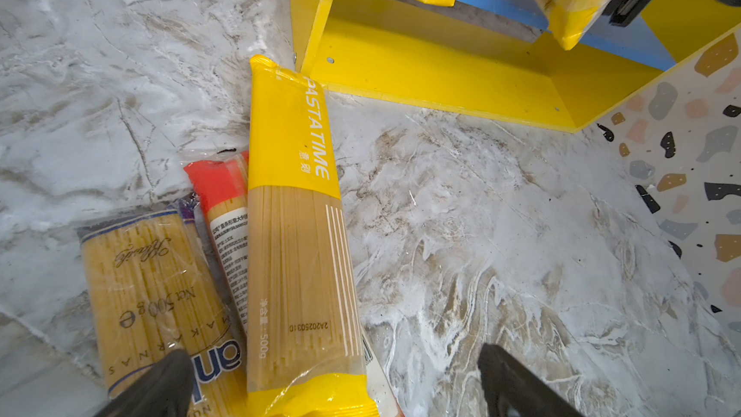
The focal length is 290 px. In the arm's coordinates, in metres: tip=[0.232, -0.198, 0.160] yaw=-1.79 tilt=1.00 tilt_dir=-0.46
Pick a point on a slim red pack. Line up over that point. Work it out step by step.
Slim red pack: pixel (222, 197)
Spot straight below the gripper: (279, 370)
Gap right in the picture ≈ -0.050 m
Gap up in the picture ≈ 0.115 m
Picture right, in the arm's axes = (cos(yaw), sin(yaw)) = (cos(-1.79), sin(-1.79)) = (-0.217, -0.976)
Picture up, in the arm's axes = (-sin(yaw), cos(yaw)) = (0.976, -0.217)
Move = gap right · picture right + gap up · picture up = -0.050 · (-0.217, -0.976) + 0.115 · (0.976, -0.217) = (0.123, 0.024) m
New position = tip + move = (0.232, -0.198) + (0.123, 0.024) = (0.355, -0.174) m
Distance to move = √(0.123² + 0.024²) = 0.125 m
Lined up already (within 0.02 m)? 0.125 ≥ 0.02, so no
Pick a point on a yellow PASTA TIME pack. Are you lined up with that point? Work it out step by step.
Yellow PASTA TIME pack: pixel (296, 220)
Spot straight below the gripper: (279, 370)
Gap right in the picture ≈ 0.006 m
Gap up in the picture ≈ 0.094 m
Picture right, in the arm's axes = (cos(yaw), sin(yaw)) = (cos(-1.79), sin(-1.79)) = (-0.217, -0.976)
Picture up, in the arm's axes = (-sin(yaw), cos(yaw)) = (0.976, -0.217)
Move = gap right · picture right + gap up · picture up = 0.006 · (-0.217, -0.976) + 0.094 · (0.976, -0.217) = (0.090, -0.026) m
New position = tip + move = (0.232, -0.198) + (0.090, -0.026) = (0.322, -0.224) m
Distance to move = √(0.090² + (-0.026)²) = 0.094 m
Lined up (within 0.02 m)? 0.094 ≥ 0.02, so no
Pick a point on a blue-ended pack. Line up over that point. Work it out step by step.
Blue-ended pack: pixel (144, 278)
Spot straight below the gripper: (279, 370)
Gap right in the picture ≈ -0.088 m
Gap up in the picture ≈ 0.051 m
Picture right, in the arm's axes = (cos(yaw), sin(yaw)) = (cos(-1.79), sin(-1.79)) = (-0.217, -0.976)
Picture up, in the arm's axes = (-sin(yaw), cos(yaw)) = (0.976, -0.217)
Move = gap right · picture right + gap up · picture up = -0.088 · (-0.217, -0.976) + 0.051 · (0.976, -0.217) = (0.069, 0.075) m
New position = tip + move = (0.232, -0.198) + (0.069, 0.075) = (0.301, -0.123) m
Distance to move = √(0.069² + 0.075²) = 0.102 m
Lined up already (within 0.02 m)? 0.102 ≥ 0.02, so no
